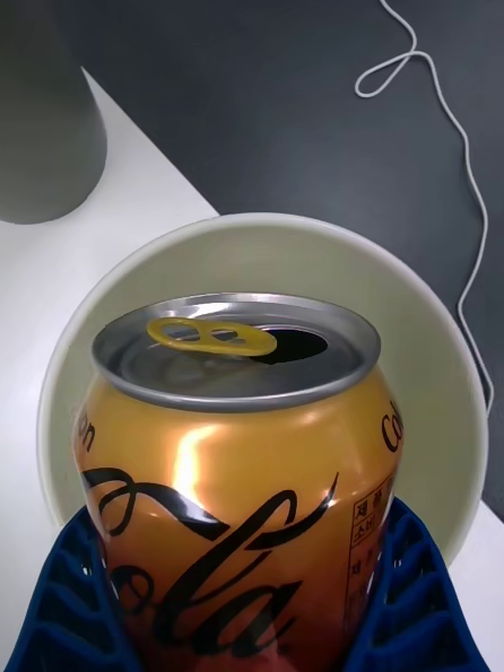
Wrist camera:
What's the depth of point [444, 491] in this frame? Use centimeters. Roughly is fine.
roughly 23 cm
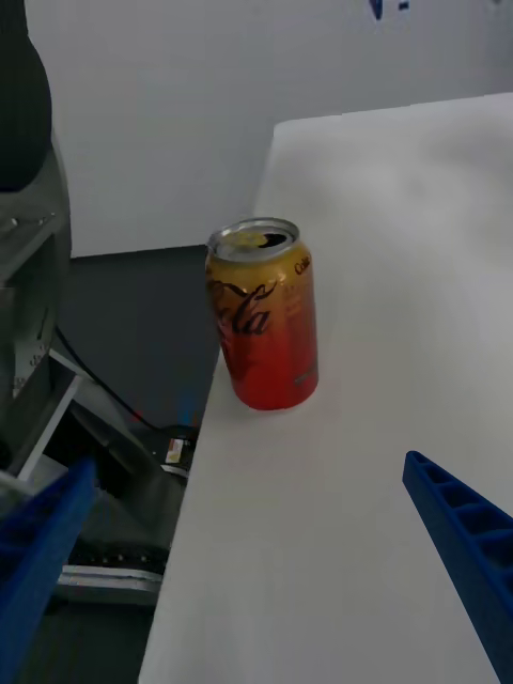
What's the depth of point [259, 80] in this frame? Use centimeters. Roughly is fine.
roughly 155 cm
